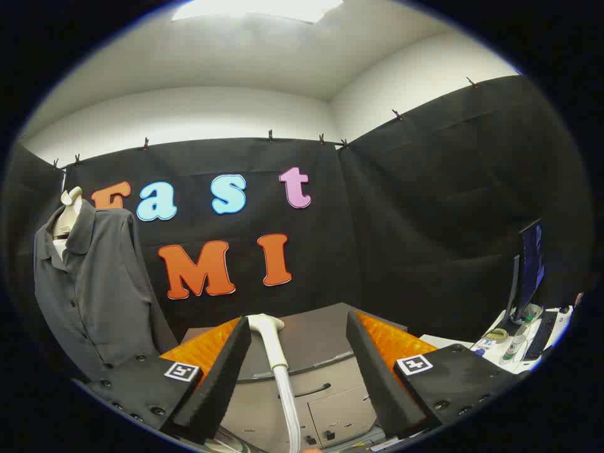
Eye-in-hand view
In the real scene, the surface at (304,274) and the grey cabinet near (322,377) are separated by 35.1 in, point to point.
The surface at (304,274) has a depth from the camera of 46.6 in.
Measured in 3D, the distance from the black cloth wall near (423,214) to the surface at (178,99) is 79.0 in.
